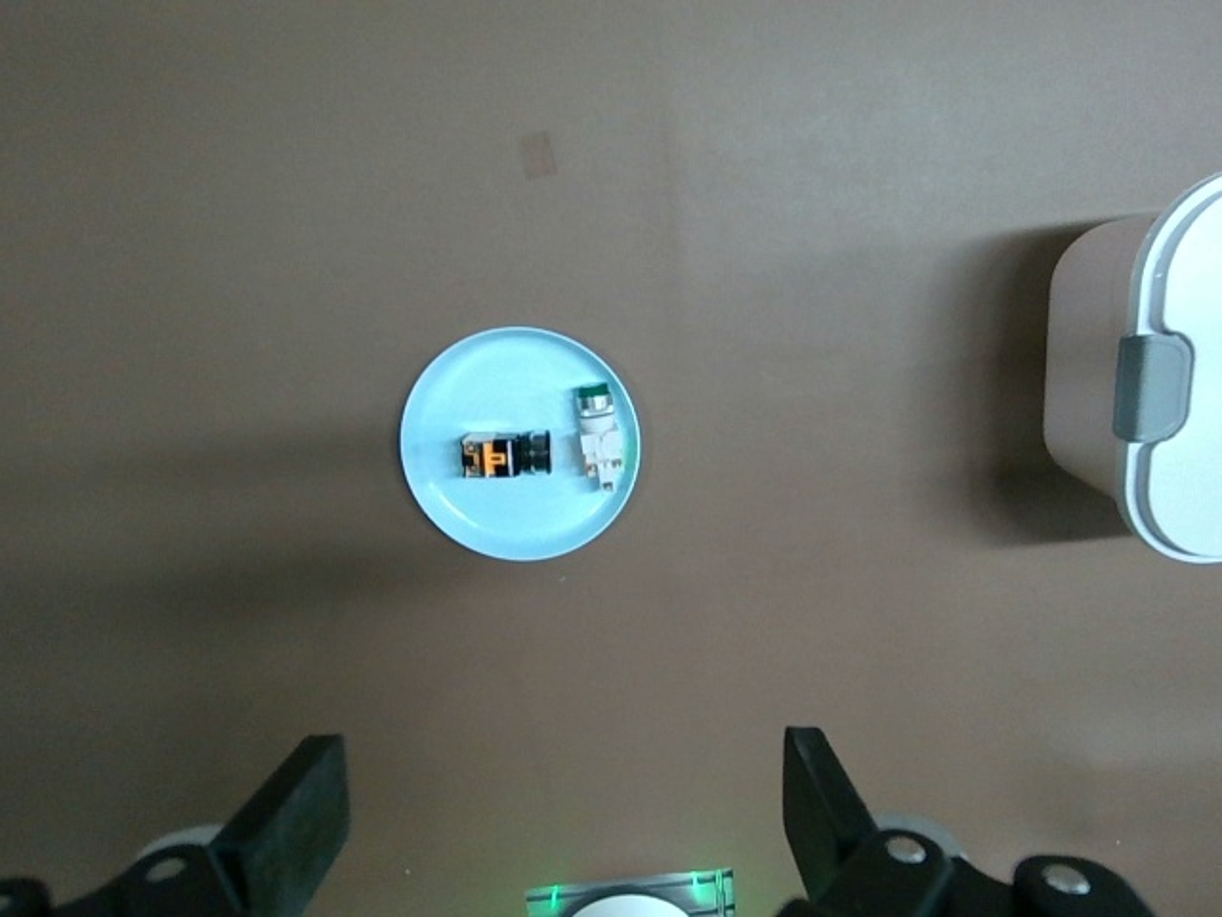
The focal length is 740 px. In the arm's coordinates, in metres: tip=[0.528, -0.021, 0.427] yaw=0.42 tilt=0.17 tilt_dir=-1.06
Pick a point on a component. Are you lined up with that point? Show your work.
Component: at (596, 409)
Going straight down, the gripper lands at: (595, 414)
Error right in the picture ≈ 0.002 m
Error up in the picture ≈ 0.004 m
Picture right, in the arm's axes = (cos(yaw), sin(yaw)) = (cos(0.42), sin(0.42)) = (0.913, 0.408)
Picture up, in the arm's axes = (-sin(yaw), cos(yaw)) = (-0.408, 0.913)
Move = error right × picture right + error up × picture up = 0.002 × (0.913, 0.408) + 0.004 × (-0.408, 0.913) = (0.000, 0.004) m
Target = tip + move = (0.528, -0.021) + (0.000, 0.004) = (0.528, -0.017) m
Distance to move = √(0.000² + 0.004²) = 0.004 m
Lined up (within 0.02 m)? 0.004 < 0.02, so yes
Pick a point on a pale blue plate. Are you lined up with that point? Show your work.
Pale blue plate: at (506, 381)
Going straight down, the gripper lands at: (595, 414)
Error right in the picture ≈ -0.067 m
Error up in the picture ≈ 0.023 m
Picture right, in the arm's axes = (cos(yaw), sin(yaw)) = (cos(0.42), sin(0.42)) = (0.913, 0.408)
Picture up, in the arm's axes = (-sin(yaw), cos(yaw)) = (-0.408, 0.913)
Move = error right × picture right + error up × picture up = -0.067 × (0.913, 0.408) + 0.023 × (-0.408, 0.913) = (-0.071, -0.006) m
Target = tip + move = (0.528, -0.021) + (-0.071, -0.006) = (0.457, -0.027) m
Distance to move = √((-0.071)² + (-0.006)²) = 0.071 m
Lined up (within 0.02 m)? 0.071 ≥ 0.02, so no
